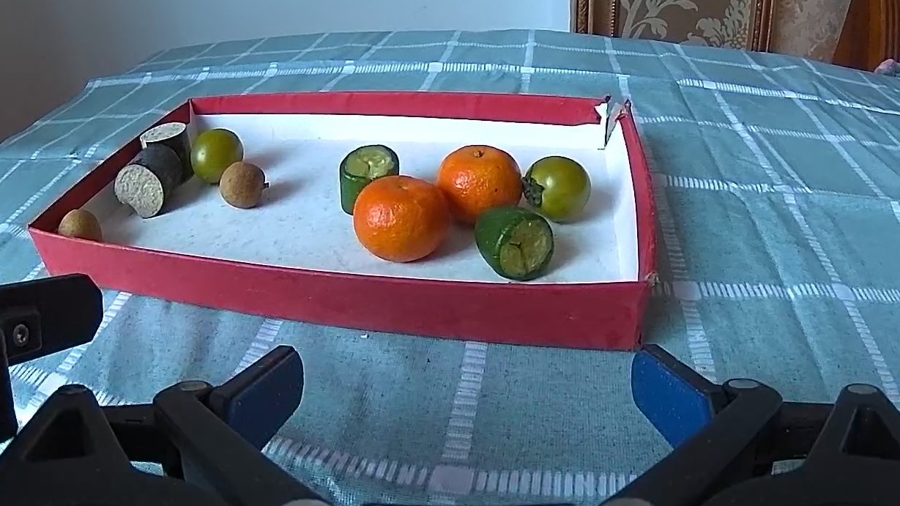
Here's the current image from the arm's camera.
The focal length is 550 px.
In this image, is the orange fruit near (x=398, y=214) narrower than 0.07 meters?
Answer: Yes
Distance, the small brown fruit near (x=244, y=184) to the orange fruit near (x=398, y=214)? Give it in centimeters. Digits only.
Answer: 10.4
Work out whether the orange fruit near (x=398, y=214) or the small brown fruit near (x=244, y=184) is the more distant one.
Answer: small brown fruit
